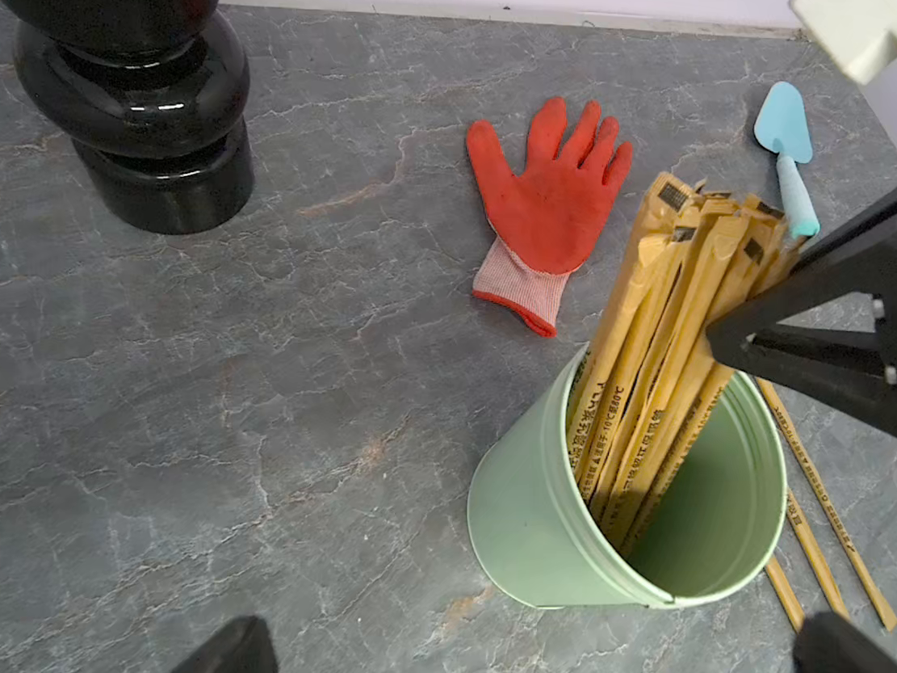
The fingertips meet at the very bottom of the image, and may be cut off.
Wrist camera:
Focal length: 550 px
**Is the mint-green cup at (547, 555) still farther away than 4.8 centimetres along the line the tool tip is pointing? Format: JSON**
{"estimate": true}

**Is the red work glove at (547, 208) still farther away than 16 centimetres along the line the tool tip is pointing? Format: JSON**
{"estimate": true}

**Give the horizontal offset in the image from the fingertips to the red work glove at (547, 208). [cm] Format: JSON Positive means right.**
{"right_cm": 2}

